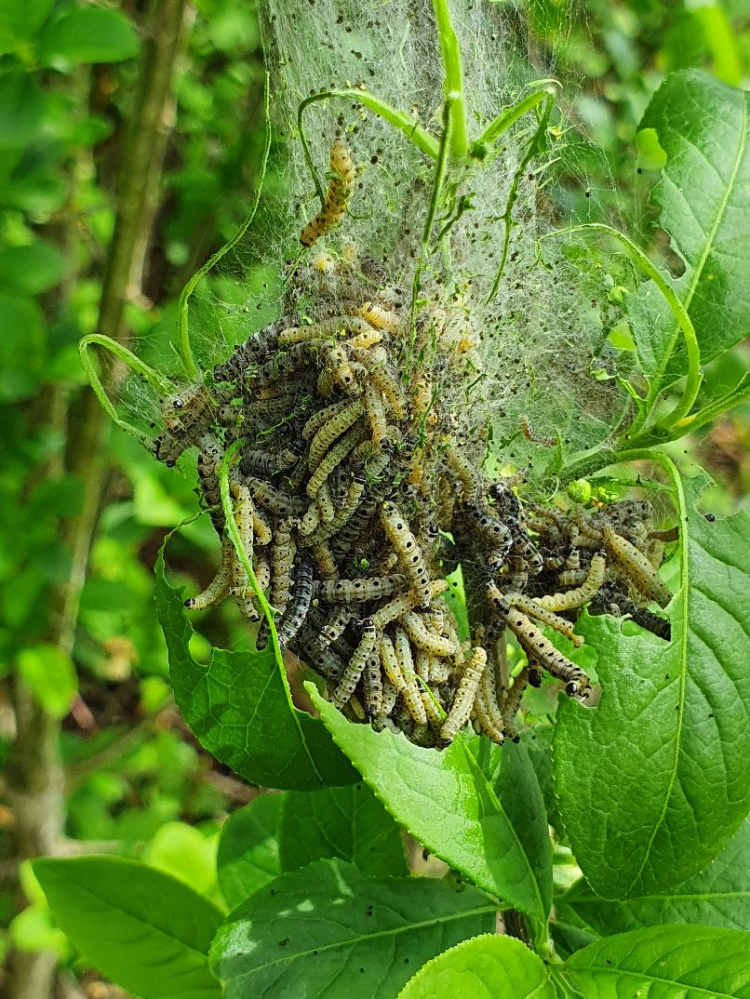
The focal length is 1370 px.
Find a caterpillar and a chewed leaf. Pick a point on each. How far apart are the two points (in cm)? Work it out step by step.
Caterpillar: pixel (540, 646), depth ≈ 20.0 cm
Chewed leaf: pixel (246, 710), depth ≈ 19.2 cm
Offset in the image plane ≈ 4.3 cm
Depth offset = 20.0 - 19.2 = 0.8 cm
Distance = √(offset in the image plane² + depth offset²) = √(4.3² + 0.8²) = 4.4 cm
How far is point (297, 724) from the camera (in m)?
0.19
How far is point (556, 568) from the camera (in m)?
0.21
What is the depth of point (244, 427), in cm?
19.8
